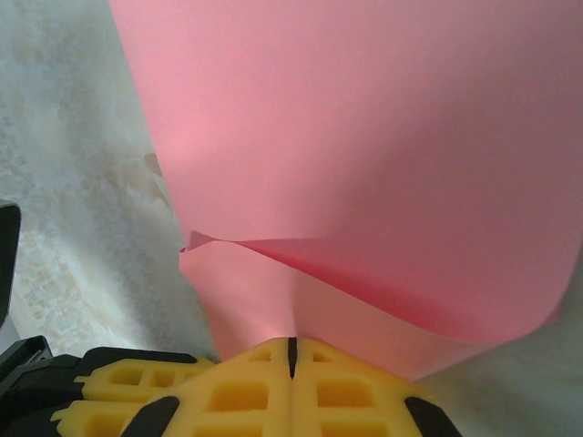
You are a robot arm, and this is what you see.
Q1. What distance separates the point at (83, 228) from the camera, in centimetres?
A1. Estimated at 18.6 centimetres.

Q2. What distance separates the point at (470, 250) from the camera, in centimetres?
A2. Estimated at 6.4 centimetres.

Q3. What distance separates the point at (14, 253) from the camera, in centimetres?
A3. Estimated at 11.1 centimetres.

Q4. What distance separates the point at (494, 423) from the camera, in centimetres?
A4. Estimated at 7.3 centimetres.

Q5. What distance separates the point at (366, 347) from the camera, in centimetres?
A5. Estimated at 8.6 centimetres.

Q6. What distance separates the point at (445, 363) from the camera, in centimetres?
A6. Estimated at 7.5 centimetres.

